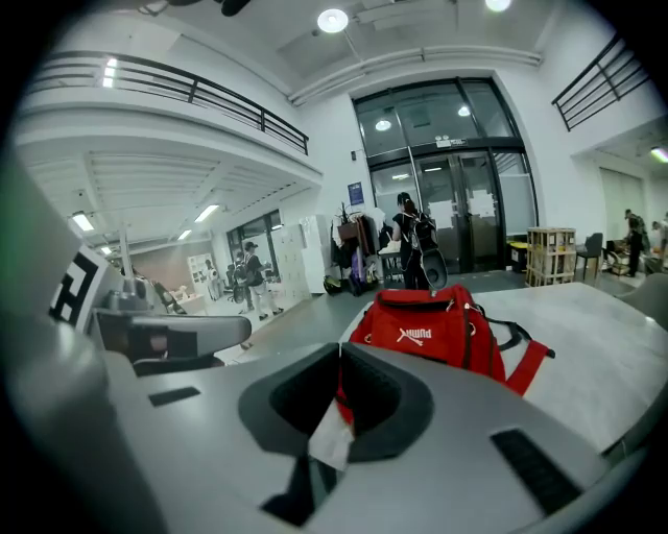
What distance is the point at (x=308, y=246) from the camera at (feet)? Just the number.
10.9
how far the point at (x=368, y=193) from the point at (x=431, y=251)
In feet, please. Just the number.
6.4
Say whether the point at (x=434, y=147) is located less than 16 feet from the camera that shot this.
yes
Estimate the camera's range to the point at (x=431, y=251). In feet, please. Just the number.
5.1
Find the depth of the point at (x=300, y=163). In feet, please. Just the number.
8.5
